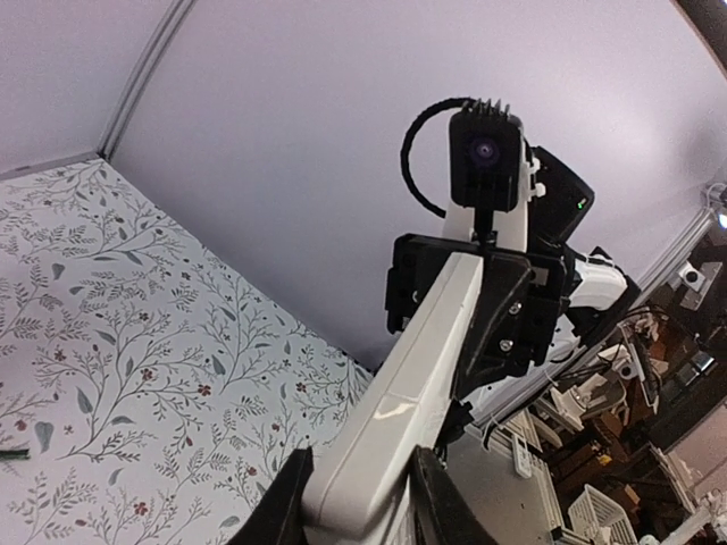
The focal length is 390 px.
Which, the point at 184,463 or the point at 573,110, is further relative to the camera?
the point at 573,110

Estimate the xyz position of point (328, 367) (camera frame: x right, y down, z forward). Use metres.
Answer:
(-0.053, 0.171, 0.641)

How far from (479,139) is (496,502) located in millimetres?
714

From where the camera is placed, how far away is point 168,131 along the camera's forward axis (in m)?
0.657

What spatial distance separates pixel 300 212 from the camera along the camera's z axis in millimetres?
682

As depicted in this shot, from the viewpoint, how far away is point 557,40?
1.719ft

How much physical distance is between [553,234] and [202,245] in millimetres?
585

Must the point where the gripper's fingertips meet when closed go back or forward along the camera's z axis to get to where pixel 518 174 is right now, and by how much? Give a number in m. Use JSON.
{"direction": "forward", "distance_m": 0.081}

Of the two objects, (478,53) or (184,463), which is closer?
(184,463)

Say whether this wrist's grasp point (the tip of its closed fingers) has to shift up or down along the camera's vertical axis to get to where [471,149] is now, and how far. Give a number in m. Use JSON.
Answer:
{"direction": "up", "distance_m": 0.109}

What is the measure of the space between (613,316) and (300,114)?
1.914ft

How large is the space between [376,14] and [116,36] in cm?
44.2

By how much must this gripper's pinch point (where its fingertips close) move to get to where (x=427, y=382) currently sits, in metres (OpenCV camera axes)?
(0.017, -0.023, 0.005)

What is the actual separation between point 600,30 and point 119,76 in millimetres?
871

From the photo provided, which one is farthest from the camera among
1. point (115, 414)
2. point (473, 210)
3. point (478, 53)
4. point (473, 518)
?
point (478, 53)

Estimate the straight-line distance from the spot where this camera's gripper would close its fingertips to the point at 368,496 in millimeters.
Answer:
26

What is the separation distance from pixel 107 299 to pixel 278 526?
48.0 centimetres

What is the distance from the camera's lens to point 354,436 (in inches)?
3.20

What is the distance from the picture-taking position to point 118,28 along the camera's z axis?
1.552 feet

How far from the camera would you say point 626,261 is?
633mm

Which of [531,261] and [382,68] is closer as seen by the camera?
[531,261]

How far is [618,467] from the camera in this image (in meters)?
2.324

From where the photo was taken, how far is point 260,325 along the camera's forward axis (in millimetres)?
607

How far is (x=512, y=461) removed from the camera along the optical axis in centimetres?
78.1

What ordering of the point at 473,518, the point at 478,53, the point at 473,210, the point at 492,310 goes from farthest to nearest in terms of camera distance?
the point at 478,53 > the point at 473,210 > the point at 492,310 > the point at 473,518

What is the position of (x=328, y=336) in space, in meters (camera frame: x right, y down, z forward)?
(-0.062, 0.139, 0.758)

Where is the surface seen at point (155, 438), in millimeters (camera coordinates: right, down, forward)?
(-215, 180, 341)
